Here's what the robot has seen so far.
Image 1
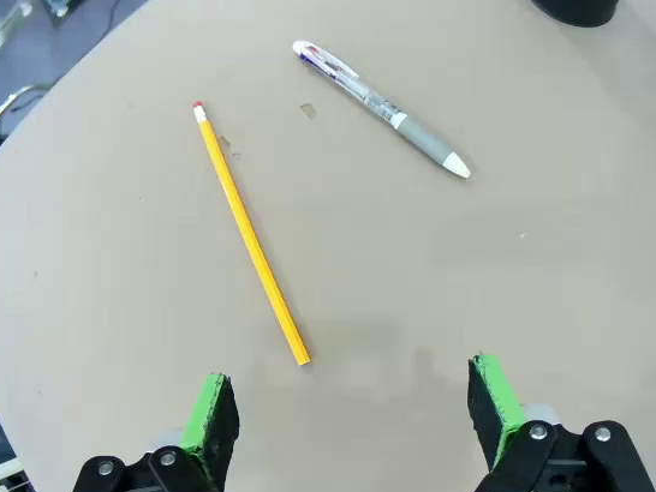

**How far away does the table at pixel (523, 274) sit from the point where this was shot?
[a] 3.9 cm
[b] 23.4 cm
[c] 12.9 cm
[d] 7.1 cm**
[b]

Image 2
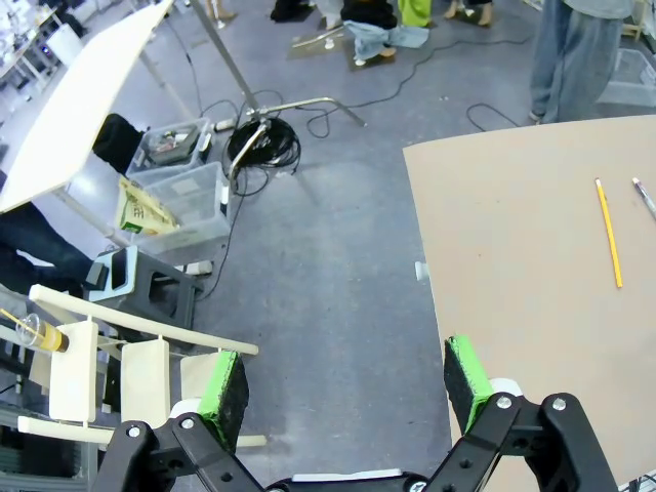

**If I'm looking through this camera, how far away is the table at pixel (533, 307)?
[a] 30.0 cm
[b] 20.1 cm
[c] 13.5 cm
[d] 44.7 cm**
[d]

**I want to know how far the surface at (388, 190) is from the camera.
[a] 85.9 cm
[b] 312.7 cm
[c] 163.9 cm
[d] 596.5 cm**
[c]

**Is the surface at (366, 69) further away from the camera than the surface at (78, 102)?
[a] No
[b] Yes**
[b]

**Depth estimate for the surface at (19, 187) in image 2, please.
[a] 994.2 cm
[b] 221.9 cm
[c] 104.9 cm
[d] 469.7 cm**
[c]

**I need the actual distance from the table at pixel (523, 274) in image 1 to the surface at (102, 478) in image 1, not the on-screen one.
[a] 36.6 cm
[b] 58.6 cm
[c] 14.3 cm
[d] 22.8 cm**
[d]

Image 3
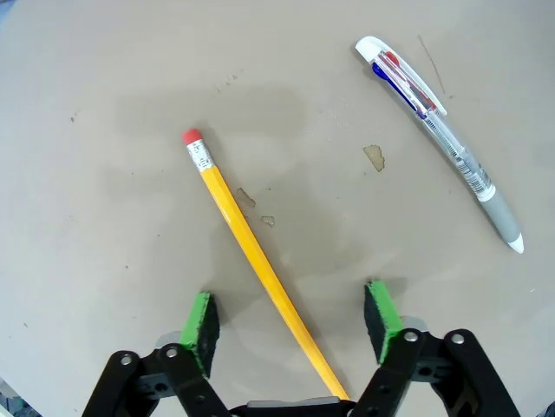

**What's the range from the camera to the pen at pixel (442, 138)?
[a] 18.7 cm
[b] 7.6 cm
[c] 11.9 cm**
[c]

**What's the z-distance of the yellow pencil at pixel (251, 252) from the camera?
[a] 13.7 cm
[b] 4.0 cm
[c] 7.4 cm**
[a]

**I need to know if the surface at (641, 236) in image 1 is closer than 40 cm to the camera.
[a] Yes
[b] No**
[a]

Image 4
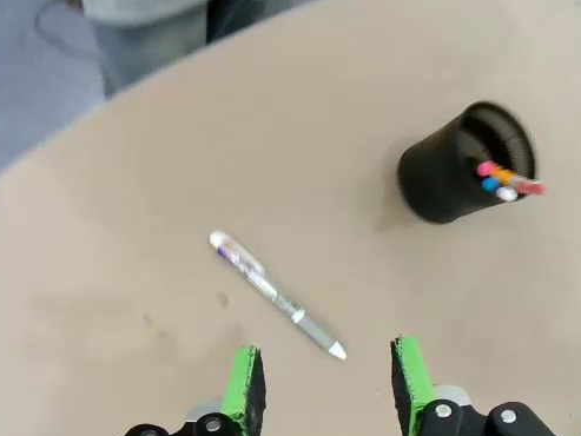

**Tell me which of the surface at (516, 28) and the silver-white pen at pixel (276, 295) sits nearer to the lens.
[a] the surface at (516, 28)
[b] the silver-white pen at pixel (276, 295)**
[b]

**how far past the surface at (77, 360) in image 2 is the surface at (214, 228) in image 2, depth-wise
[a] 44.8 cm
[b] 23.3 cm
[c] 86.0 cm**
[c]

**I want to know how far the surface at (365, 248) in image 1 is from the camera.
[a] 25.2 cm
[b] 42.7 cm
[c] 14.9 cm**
[a]

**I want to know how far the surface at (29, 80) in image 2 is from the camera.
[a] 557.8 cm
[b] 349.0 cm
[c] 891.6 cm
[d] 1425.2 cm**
[b]

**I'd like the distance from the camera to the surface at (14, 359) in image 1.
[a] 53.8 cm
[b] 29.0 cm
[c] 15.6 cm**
[b]

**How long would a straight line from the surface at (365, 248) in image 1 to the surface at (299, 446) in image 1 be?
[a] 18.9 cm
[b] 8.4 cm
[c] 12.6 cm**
[c]

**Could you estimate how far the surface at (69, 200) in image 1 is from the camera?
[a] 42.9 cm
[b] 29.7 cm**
[b]

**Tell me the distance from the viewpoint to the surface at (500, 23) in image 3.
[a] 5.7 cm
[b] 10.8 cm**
[b]

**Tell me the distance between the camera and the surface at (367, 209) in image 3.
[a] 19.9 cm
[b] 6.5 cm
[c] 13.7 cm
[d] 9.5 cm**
[c]

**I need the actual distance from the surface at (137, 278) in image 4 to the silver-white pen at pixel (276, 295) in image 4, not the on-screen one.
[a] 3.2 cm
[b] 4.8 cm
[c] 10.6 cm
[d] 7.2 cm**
[c]

